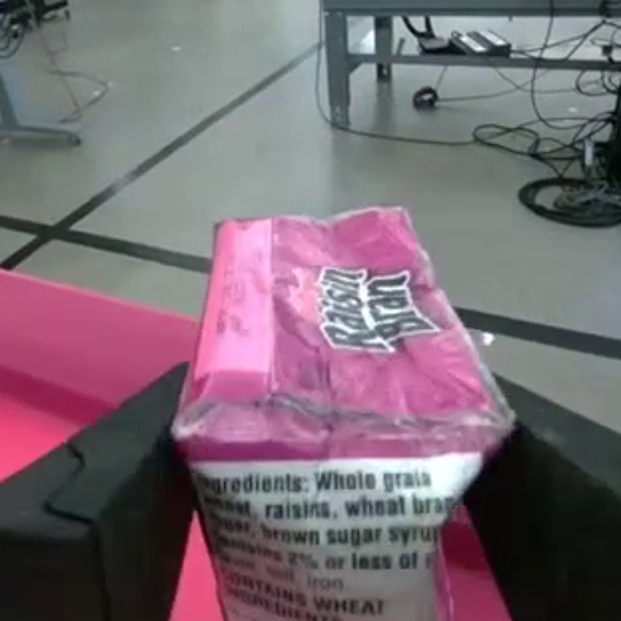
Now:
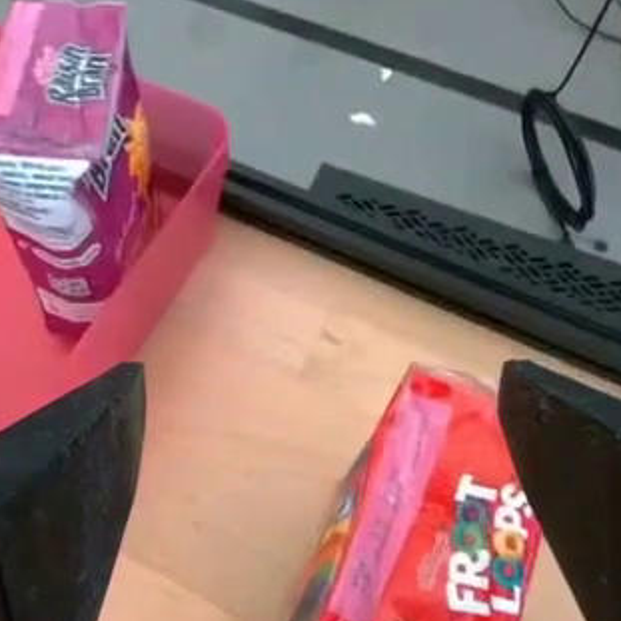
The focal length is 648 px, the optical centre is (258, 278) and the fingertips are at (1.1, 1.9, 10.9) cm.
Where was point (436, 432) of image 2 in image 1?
out of view
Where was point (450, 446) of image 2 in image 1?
out of view
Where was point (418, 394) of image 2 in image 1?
out of view
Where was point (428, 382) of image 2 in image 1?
out of view
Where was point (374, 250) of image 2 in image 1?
out of view
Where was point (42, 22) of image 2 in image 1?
[281, 238]
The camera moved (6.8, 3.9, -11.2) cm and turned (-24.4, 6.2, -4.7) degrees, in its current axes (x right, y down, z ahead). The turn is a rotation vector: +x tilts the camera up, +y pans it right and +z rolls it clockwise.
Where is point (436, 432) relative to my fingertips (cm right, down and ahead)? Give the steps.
Match in image 1: out of view, so can't triangulate
Depth by eye ≈ 15.1 cm
Right of the camera = (x − centre x) × depth ÷ focal length = (436 − 258) × 15.1 ÷ 648 = 4.1 cm
Down from the camera = (y − centre y) × depth ÷ focal length = (432 − 278) × 15.1 ÷ 648 = 3.6 cm
Offset = (right, down, depth) − fingertips = (4.1, 3.6, 15.1) − (1.1, 1.9, 10.9) = (3.0, 1.7, 4.2) cm
Is that point where the fingertips would close? no
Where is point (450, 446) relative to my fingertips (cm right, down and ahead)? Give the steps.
Match in image 1: out of view, so can't triangulate
Depth by eye ≈ 14.9 cm
Right of the camera = (x − centre x) × depth ÷ focal length = (450 − 258) × 14.9 ÷ 648 = 4.4 cm
Down from the camera = (y − centre y) × depth ÷ focal length = (446 − 278) × 14.9 ÷ 648 = 3.9 cm
Offset = (right, down, depth) − fingertips = (4.4, 3.9, 14.9) − (1.1, 1.9, 10.9) = (3.3, 2.0, 4.0) cm
Is that point where the fingertips would close? no
